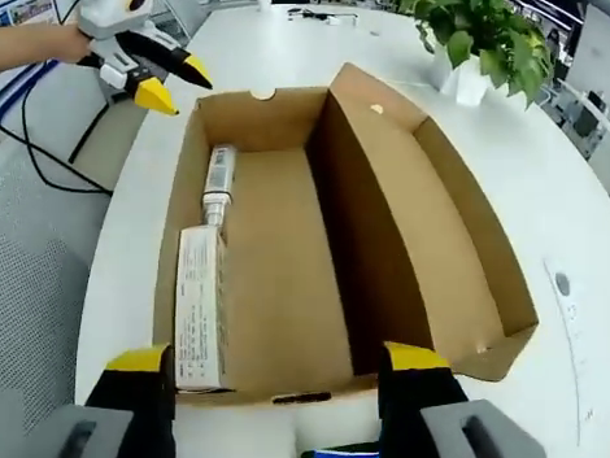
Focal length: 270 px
So how far away from us is the shoe box near [288, 248] in this picture? Round it. The camera is separated from the shoe box near [288, 248] by 26 centimetres.
depth check: pixel [122, 88] vs the tube near [217, 182], which is farther Out of pixel [122, 88] and the tube near [217, 182], the one further from the camera is the tube near [217, 182].
Looking at this photo, what's the depth of the small carton near [197, 308]? Round it. Seen from the camera, the small carton near [197, 308] lies at a depth of 16 centimetres.
which of pixel [62, 113] and pixel [138, 116] does the camera see from farther away Out of pixel [62, 113] and pixel [138, 116], the one further from the camera is pixel [138, 116].
What distance separates the shoe box near [288, 248] from the tube near [217, 182]? Round it. The vector from the shoe box near [288, 248] to the tube near [217, 182] has a length of 10 centimetres.
